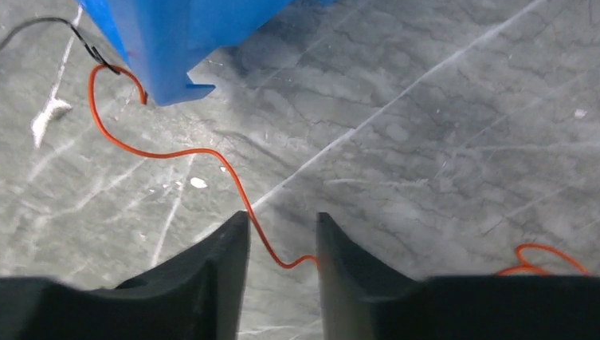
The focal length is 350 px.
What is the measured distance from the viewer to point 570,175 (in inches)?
5.95

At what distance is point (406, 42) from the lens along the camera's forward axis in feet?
0.48

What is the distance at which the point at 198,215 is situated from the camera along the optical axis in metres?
0.18

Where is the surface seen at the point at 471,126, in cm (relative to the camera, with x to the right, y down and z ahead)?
(7.4, -1.9, 15.0)

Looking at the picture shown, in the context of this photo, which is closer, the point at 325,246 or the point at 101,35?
the point at 325,246

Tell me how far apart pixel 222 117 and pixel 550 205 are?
15.5 cm

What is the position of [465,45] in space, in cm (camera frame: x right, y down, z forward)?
(6.8, -5.1, 14.3)

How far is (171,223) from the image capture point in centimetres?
18.1

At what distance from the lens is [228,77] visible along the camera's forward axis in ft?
0.52

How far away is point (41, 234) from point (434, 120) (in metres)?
0.22

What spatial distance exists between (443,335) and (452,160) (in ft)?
0.45

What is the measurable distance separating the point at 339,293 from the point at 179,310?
0.03 metres

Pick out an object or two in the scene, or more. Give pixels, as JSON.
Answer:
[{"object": "red wire", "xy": [182, 153]}]

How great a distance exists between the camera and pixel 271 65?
154 millimetres

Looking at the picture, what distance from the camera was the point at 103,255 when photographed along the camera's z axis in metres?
0.19

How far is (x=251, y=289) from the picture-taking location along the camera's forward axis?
185mm

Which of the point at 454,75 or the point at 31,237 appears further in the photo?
the point at 31,237

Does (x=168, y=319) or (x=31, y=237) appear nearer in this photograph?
(x=168, y=319)
